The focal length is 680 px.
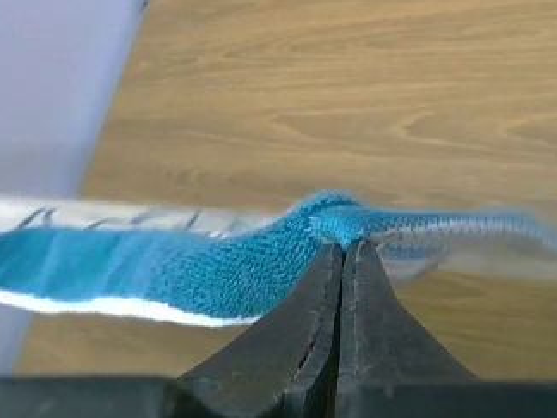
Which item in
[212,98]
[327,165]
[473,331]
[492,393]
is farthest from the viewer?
[212,98]

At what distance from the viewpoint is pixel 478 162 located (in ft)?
1.924

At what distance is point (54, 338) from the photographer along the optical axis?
0.933 metres

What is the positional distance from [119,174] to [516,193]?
0.579 m

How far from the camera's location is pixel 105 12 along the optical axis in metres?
1.080

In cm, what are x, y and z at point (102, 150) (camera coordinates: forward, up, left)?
(100.4, 8.4, 24.7)

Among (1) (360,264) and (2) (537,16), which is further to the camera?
(2) (537,16)

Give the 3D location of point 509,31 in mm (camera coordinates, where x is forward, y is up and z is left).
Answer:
(603, 165, -215)

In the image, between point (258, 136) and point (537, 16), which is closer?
point (537, 16)

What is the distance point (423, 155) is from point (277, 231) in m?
0.487

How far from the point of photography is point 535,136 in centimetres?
55.5

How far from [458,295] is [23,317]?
70.0 cm

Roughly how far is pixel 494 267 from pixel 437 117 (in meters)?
0.161

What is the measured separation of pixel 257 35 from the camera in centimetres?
85.2

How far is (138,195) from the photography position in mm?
910

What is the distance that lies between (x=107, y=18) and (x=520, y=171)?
0.754 m

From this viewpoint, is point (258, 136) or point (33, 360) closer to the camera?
point (258, 136)

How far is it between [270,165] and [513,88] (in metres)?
0.287

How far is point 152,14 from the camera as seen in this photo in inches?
40.89

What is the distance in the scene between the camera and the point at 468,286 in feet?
1.831

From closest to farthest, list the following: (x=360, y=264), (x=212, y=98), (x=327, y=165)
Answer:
(x=360, y=264) → (x=327, y=165) → (x=212, y=98)

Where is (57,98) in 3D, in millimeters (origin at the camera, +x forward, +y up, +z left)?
(1049, 164, 323)

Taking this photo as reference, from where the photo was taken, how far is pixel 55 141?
105.6 cm
